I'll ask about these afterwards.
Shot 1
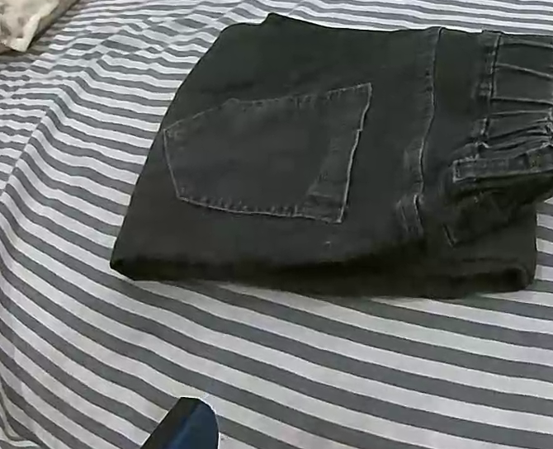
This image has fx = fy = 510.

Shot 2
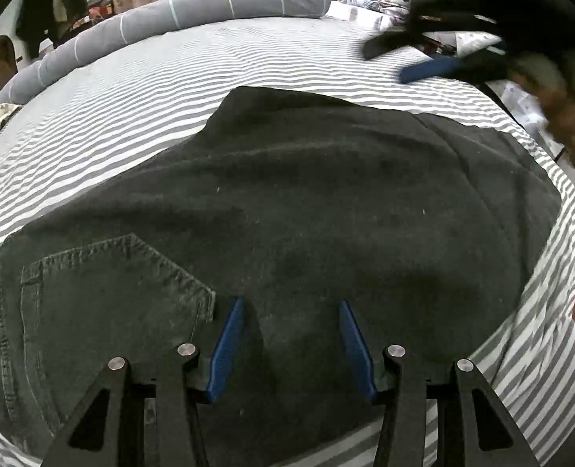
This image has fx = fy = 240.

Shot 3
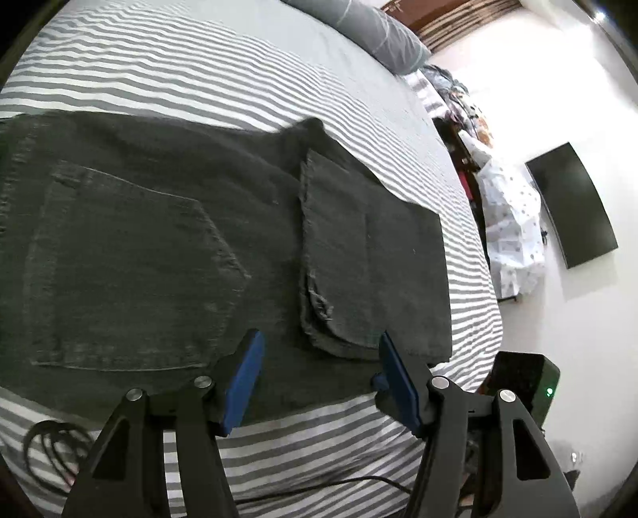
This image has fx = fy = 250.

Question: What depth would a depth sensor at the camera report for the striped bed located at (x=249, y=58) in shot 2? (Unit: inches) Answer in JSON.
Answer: {"result_in": 12.1}

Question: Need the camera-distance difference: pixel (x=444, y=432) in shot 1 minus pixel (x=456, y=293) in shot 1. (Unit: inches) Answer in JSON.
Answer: {"result_in": -1.6}

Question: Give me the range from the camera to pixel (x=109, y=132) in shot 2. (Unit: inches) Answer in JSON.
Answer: {"result_in": 7.6}

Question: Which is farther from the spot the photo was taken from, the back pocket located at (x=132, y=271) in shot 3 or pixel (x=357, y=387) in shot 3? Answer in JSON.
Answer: {"result": "pixel (x=357, y=387) in shot 3"}

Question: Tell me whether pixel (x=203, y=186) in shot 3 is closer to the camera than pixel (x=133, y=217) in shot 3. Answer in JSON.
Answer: {"result": false}

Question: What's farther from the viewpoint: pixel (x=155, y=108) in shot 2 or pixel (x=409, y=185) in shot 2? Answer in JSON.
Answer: {"result": "pixel (x=155, y=108) in shot 2"}

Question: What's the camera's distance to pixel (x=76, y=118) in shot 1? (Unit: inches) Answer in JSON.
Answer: {"result_in": 18.1}

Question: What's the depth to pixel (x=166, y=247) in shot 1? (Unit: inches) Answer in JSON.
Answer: {"result_in": 11.9}

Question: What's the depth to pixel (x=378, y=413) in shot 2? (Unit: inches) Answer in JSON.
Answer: {"result_in": 3.5}

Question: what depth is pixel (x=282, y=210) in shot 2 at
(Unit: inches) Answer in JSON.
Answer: {"result_in": 5.7}

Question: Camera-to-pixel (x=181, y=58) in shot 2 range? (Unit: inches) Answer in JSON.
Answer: {"result_in": 12.5}

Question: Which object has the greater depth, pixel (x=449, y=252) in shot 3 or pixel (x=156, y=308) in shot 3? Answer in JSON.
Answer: {"result": "pixel (x=449, y=252) in shot 3"}

